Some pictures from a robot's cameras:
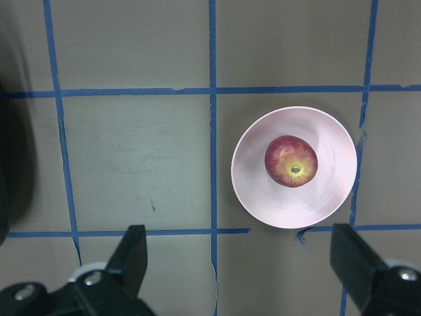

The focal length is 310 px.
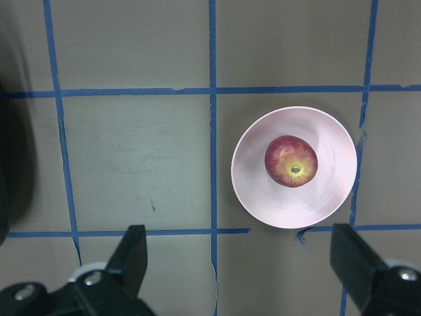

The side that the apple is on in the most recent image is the right.
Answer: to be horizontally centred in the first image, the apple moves left.
